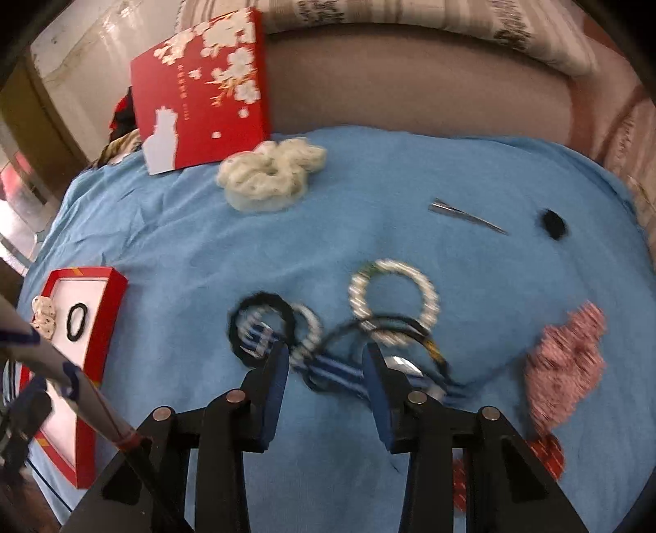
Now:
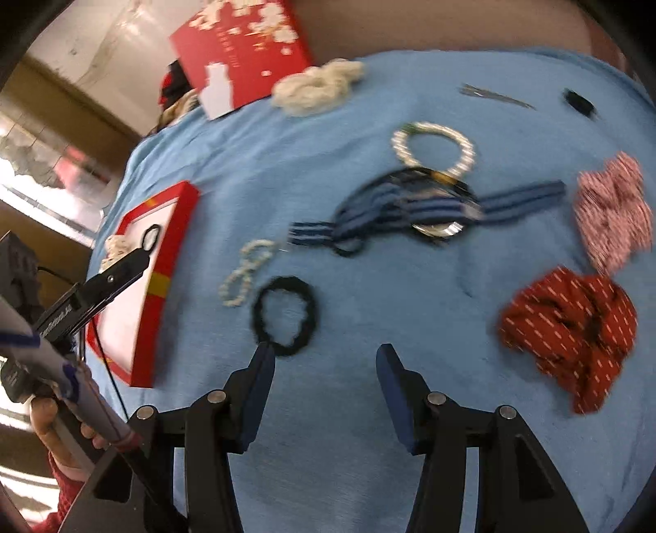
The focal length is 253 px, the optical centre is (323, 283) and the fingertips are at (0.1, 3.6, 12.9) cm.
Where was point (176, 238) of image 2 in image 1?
[104, 333]
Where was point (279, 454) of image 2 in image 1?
out of view
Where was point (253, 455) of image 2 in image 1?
out of view
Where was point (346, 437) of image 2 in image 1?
out of view
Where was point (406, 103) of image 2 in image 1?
[368, 218]
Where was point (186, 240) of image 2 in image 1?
[114, 339]
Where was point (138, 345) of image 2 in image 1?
[79, 440]
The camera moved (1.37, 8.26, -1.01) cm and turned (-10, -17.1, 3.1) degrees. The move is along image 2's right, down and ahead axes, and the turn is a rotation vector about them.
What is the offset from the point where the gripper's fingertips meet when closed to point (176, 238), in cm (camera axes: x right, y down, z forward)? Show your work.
In image 1: (104, 333)
Lens distortion: too large to triangulate
Depth by eye: about 25.8 cm
Right of the camera: about -17.4 cm
Down from the camera: about -5.3 cm
Offset = (right, down, depth) - fingertips = (-17.4, -5.3, 25.8) - (0.1, 3.6, 12.9) = (-17.5, -8.9, 12.9) cm
Between the fingers? no
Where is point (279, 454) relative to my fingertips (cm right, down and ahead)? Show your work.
In image 1: out of view, so can't triangulate
Depth by eye: about 14.0 cm
Right of the camera: about -3.0 cm
Down from the camera: about 11.5 cm
Offset = (right, down, depth) - fingertips = (-3.0, 11.5, 14.0) - (0.1, 3.6, 12.9) = (-3.1, 7.9, 1.1) cm
Between the fingers? no
